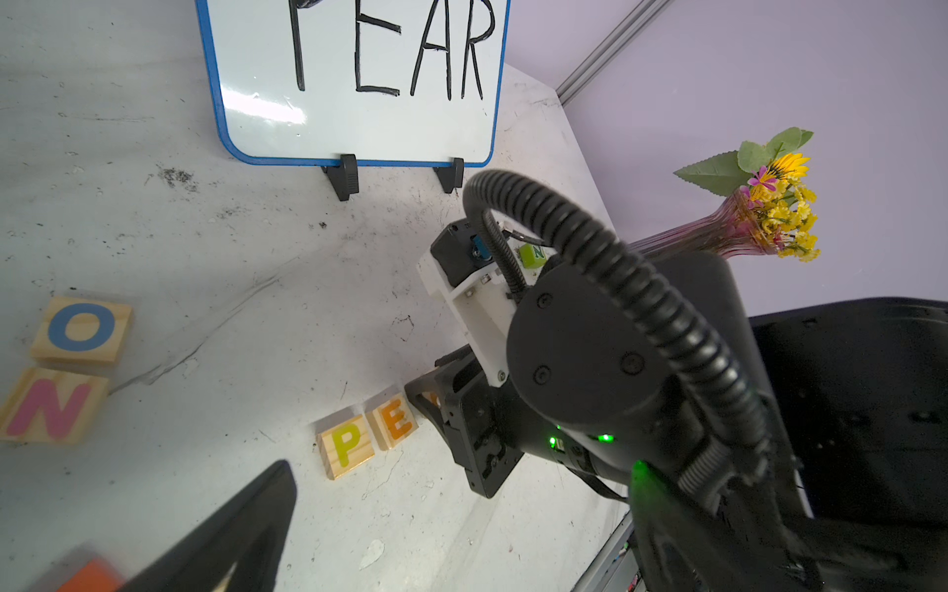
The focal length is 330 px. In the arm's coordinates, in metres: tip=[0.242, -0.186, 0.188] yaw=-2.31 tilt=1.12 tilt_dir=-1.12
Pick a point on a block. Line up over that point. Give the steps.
Block: pixel (84, 327)
Spot straight below the gripper: (307, 490)
Offset right in the image: about -0.129 m
Offset up in the image: about 0.068 m
Image right, in the arm's axes = (cos(yaw), sin(yaw)) = (cos(-2.31), sin(-2.31)) = (-0.674, -0.739)
Image up, in the arm's axes = (-sin(yaw), cos(yaw)) = (0.739, -0.674)
Move = offset right * image right + offset up * image up = -0.129 * (-0.674, -0.739) + 0.068 * (0.739, -0.674) = (0.137, 0.049) m
Target = tip + move = (0.242, -0.186) + (0.137, 0.049) = (0.379, -0.137) m
Length of the move = sqrt(0.137^2 + 0.049^2) = 0.145 m
Lined up before the move (within 0.02 m)? 0.145 >= 0.02, so no
